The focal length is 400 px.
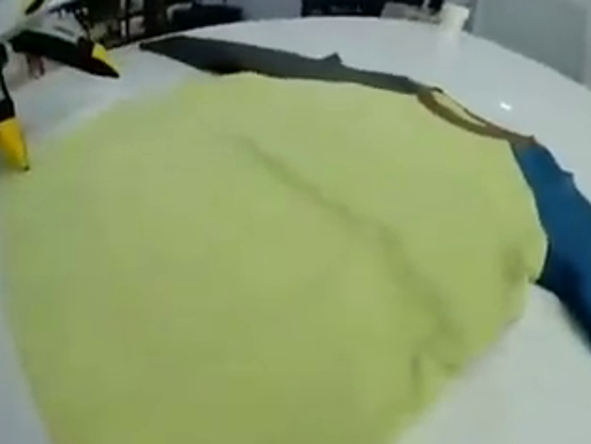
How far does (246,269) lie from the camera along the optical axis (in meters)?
0.188

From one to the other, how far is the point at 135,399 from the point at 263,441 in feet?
0.174

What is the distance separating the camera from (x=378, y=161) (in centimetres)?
27.6

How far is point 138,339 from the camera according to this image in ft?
0.509

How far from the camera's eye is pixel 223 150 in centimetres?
28.0

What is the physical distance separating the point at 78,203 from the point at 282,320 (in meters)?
0.163

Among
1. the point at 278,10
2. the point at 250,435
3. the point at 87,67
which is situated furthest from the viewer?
the point at 278,10

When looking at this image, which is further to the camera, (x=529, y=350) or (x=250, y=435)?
(x=529, y=350)

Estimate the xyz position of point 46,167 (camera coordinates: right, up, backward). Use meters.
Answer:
(-0.199, 0.058, -0.276)

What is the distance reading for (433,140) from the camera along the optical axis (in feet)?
1.033

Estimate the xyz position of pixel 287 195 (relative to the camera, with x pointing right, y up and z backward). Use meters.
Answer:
(-0.005, 0.016, -0.236)

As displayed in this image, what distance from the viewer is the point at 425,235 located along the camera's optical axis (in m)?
0.214

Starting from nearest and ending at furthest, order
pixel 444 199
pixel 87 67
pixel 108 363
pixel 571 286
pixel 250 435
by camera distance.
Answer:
pixel 250 435
pixel 108 363
pixel 571 286
pixel 444 199
pixel 87 67

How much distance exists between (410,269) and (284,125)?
17.1 centimetres

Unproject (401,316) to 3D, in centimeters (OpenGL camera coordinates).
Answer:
(4.6, -4.1, -16.7)

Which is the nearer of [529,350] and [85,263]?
[529,350]

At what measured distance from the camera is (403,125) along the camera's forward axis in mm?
331

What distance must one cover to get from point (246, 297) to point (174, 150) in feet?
0.501

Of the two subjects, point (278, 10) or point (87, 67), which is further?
point (278, 10)

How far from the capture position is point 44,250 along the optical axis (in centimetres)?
20.0

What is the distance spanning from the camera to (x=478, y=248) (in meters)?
0.208

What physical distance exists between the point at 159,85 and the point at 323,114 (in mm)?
197

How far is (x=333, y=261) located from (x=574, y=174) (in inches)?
11.46
